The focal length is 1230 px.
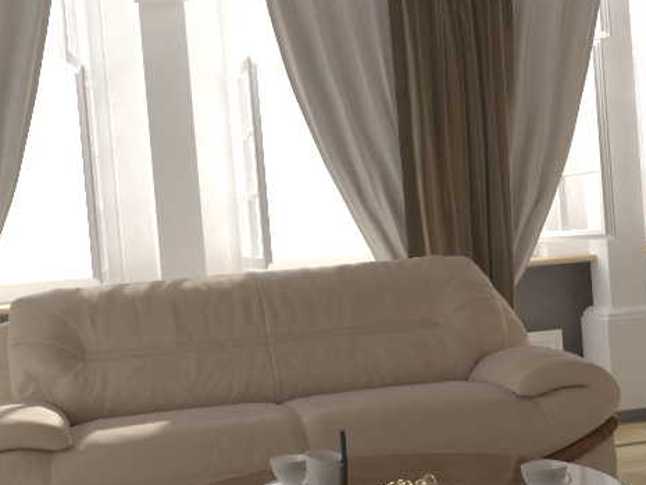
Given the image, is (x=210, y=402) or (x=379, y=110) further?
(x=379, y=110)

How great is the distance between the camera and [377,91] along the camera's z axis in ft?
17.2

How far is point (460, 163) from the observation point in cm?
530

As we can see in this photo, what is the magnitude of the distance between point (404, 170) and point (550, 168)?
70 cm

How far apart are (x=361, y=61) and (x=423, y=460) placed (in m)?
2.33

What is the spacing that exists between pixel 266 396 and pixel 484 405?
2.63 ft

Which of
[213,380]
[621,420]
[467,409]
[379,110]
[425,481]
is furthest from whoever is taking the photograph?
[621,420]

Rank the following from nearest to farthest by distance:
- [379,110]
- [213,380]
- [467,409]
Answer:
[467,409]
[213,380]
[379,110]

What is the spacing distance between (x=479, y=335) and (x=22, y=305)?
1.64 m

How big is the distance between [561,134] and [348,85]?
3.20 ft

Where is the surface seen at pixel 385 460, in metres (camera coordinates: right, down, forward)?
(0.17, 0.60, 3.38)

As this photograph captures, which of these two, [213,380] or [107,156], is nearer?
[213,380]

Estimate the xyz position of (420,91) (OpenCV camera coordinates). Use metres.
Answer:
(0.41, -0.63, 5.17)

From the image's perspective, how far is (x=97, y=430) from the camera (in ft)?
12.5

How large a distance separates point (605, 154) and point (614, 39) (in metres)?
0.61

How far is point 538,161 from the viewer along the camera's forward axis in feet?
17.7

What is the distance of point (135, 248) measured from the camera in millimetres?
5757

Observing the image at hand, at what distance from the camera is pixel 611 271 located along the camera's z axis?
5879mm

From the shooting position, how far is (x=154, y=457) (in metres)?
3.68

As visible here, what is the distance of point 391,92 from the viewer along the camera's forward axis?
527cm

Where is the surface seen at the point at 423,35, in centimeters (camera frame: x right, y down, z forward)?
(42, -87, 523)

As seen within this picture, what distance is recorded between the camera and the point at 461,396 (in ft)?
13.0
